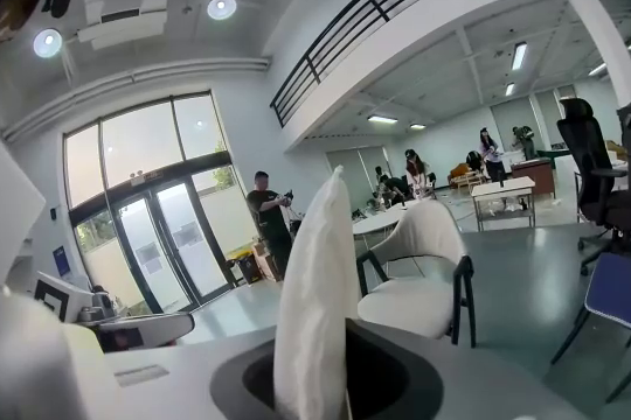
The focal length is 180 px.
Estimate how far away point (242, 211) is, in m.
3.519
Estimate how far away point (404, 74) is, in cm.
233.0
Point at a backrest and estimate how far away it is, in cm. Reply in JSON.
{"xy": [425, 229], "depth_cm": 80.8}
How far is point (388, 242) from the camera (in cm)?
90.3
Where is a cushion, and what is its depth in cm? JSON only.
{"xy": [415, 303], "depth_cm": 65.1}
